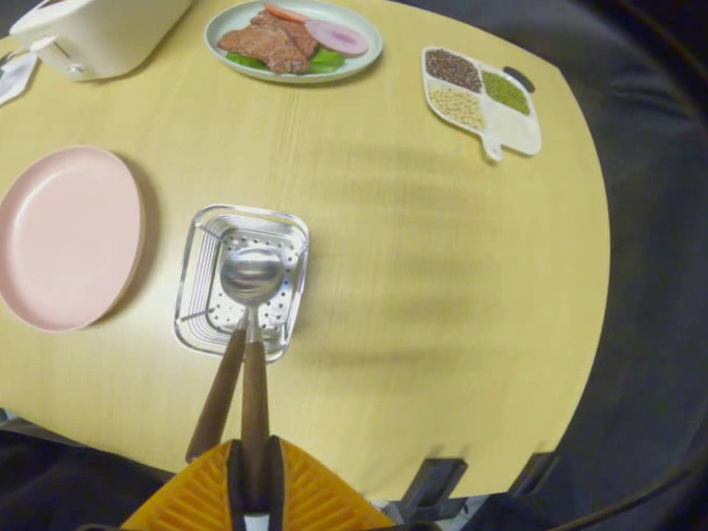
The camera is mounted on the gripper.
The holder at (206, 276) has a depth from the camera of 26.5 cm.
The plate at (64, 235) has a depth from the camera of 26.2 cm.
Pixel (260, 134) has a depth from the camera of 32.1 cm.
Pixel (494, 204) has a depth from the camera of 36.8 cm.
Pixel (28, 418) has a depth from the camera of 22.3 cm.
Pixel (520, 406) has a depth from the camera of 36.0 cm.
